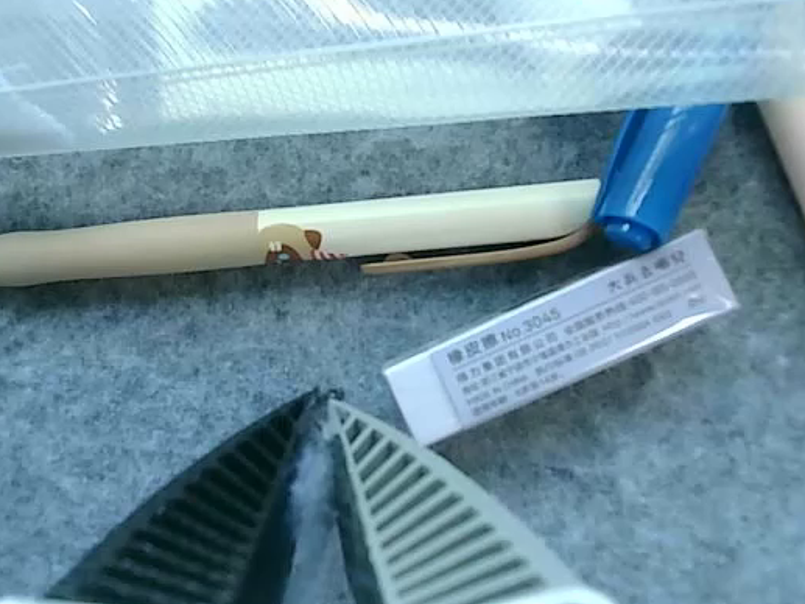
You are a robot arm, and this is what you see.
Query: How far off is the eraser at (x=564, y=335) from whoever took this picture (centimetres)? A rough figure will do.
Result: 12
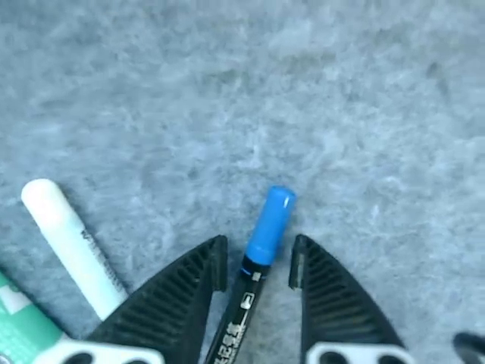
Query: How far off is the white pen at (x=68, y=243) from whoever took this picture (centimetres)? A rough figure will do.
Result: 12
